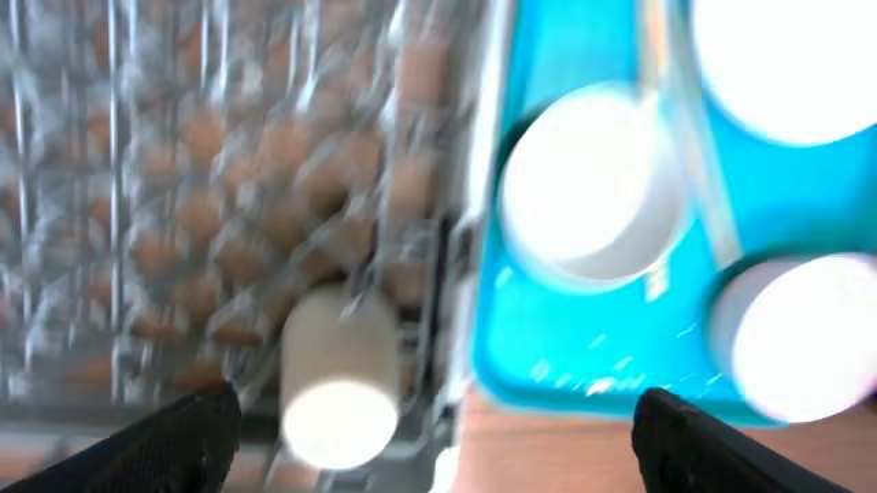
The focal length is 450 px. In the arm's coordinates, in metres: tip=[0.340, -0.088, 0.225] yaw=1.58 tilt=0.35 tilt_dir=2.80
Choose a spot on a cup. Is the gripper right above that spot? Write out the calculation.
Cup: at (337, 384)
Where the gripper would land: (398, 259)
Error right in the picture ≈ -0.032 m
Error up in the picture ≈ -0.046 m
Picture right, in the arm's axes = (cos(yaw), sin(yaw)) = (cos(1.58), sin(1.58)) = (-0.009, 1.000)
Picture up, in the arm's axes = (-sin(yaw), cos(yaw)) = (-1.000, -0.009)
Move = error right · picture right + error up · picture up = -0.032 · (-0.009, 1.000) + (-0.046) · (-1.000, -0.009) = (0.046, -0.032) m
New position = tip + move = (0.340, -0.088) + (0.046, -0.032) = (0.386, -0.120) m
Length of the move = √(0.046² + (-0.032)²) = 0.056 m
Lined up (within 0.02 m)? 0.056 ≥ 0.02, so no
